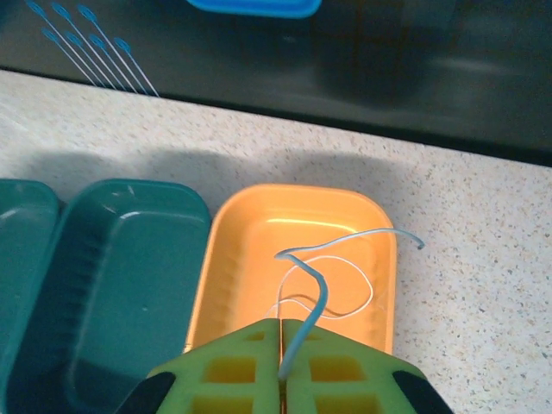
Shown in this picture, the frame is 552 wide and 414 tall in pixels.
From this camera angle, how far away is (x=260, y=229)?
36.0 centimetres

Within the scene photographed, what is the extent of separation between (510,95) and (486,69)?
0.04 meters

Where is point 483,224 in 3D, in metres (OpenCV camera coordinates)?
(0.206, 0.014, 0.335)

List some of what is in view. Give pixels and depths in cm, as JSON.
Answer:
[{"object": "orange tub", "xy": [220, 267], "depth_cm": 32.1}]

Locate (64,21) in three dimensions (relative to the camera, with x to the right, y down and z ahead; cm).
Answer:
(-24.3, -21.6, 38.2)

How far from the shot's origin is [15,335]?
0.31m

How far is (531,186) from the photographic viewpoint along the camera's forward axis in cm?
34.0

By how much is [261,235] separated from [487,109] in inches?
9.81

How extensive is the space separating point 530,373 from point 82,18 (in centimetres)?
56.3

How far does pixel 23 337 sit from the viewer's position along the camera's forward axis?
1.014 feet

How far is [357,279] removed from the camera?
33.2cm

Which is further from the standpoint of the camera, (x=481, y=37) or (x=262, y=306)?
(x=262, y=306)

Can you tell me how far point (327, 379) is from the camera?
7.2 cm

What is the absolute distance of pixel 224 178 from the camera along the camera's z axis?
0.40m

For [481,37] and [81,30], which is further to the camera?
[81,30]

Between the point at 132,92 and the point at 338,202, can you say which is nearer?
the point at 338,202

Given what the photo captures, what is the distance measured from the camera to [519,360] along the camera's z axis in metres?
0.29

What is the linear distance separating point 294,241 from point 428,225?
0.14 meters
